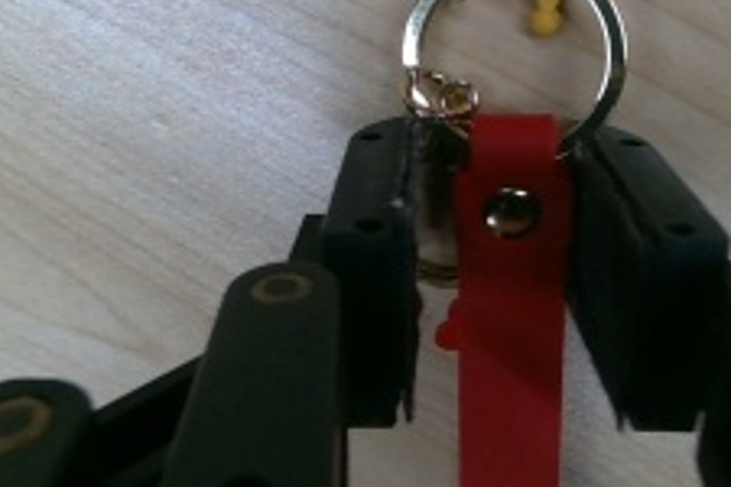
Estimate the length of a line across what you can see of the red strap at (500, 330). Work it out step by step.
True size ≈ 1.5 cm
Edge pixels: (449, 329), (563, 333)
Size in the image = √((563 − 449)² + (333 − 329)²) = 114 px
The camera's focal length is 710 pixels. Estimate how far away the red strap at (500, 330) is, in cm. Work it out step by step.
Distance from the camera = focal length × true size ÷ size in the image = 710 × 1.5 ÷ 114 = 9.3 cm
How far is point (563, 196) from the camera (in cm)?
8.9
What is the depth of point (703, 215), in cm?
7.4
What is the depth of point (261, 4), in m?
0.102
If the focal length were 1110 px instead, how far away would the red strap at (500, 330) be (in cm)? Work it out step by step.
Distance from the camera = focal length × true size ÷ size in the image = 1110 × 1.5 ÷ 114 = 14.6 cm
